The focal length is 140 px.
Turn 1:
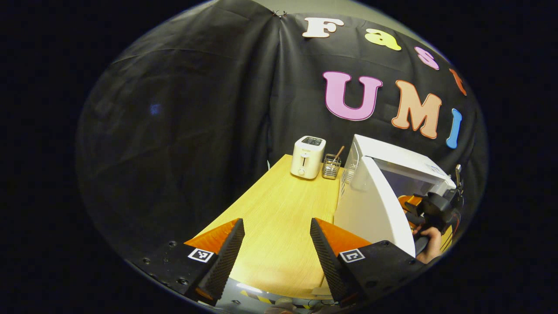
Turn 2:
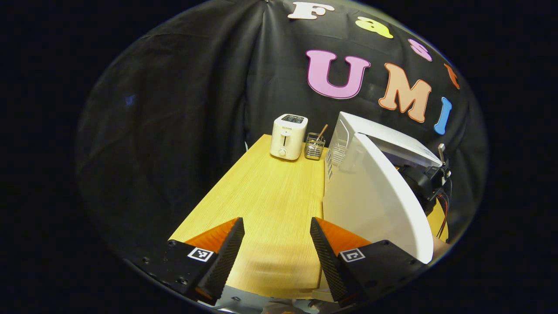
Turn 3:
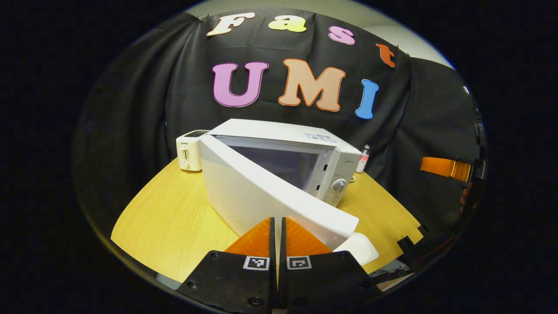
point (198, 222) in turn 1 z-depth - 46.2 cm.
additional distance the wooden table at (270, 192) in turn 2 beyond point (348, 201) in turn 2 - 17.2 cm.
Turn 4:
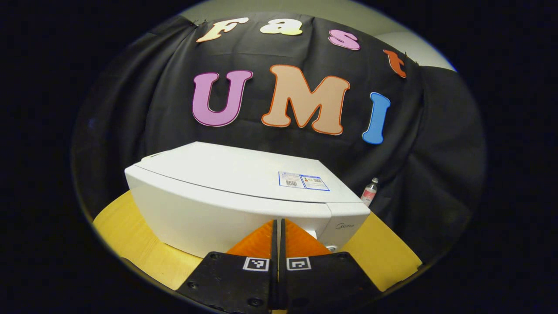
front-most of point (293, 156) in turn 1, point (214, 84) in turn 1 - Point (214, 84) in turn 1.
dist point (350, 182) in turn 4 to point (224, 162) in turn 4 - 60.2 cm.
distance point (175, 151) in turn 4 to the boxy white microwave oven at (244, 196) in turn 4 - 22.9 cm.
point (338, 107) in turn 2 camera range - 60.5 cm.
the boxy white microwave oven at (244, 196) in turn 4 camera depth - 15.9 cm.
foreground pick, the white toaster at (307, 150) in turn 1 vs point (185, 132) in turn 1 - Point (185, 132) in turn 1.
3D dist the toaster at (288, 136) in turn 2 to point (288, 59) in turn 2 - 49.8 cm.
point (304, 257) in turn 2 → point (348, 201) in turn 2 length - 16.9 cm.
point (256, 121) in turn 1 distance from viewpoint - 72.0 cm.
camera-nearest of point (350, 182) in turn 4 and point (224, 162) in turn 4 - Point (224, 162) in turn 4.
